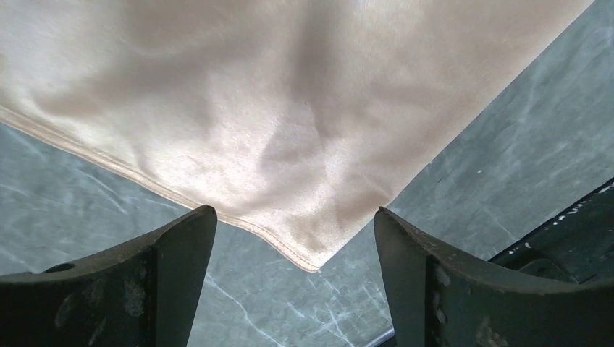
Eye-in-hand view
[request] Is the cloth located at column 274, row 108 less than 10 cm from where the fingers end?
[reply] yes
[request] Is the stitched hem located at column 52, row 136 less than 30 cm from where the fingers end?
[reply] yes
